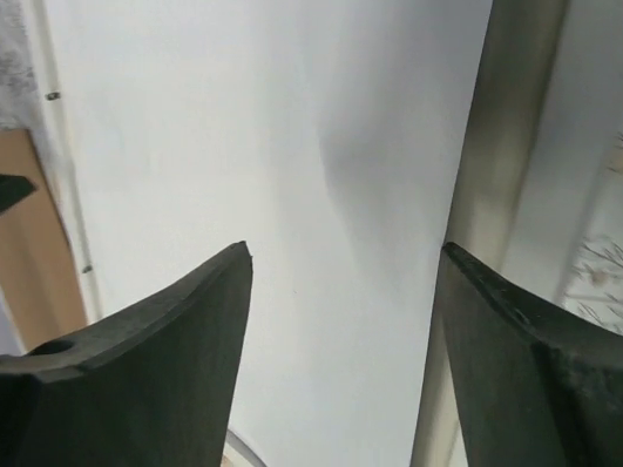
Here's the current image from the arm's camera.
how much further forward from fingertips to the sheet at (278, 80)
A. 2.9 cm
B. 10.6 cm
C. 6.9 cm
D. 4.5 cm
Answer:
B. 10.6 cm
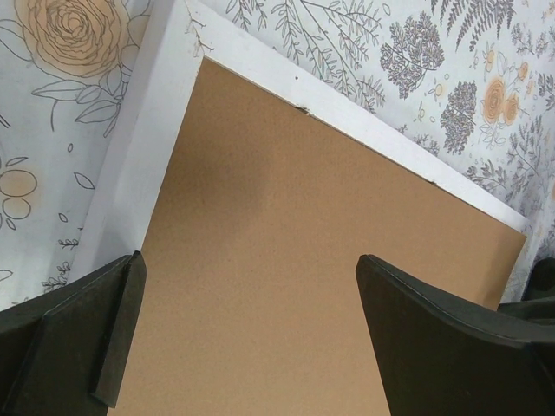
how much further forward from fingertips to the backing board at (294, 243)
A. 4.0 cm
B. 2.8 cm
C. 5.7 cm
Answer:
A. 4.0 cm
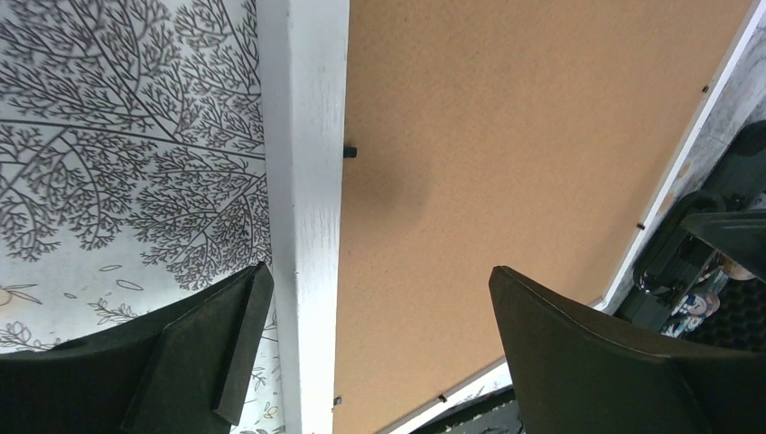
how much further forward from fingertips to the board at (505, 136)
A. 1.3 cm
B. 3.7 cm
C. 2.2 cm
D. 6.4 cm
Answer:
D. 6.4 cm
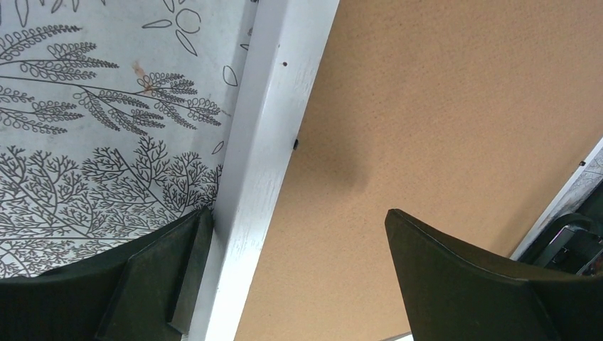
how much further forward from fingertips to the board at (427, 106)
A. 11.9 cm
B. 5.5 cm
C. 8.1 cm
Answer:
B. 5.5 cm
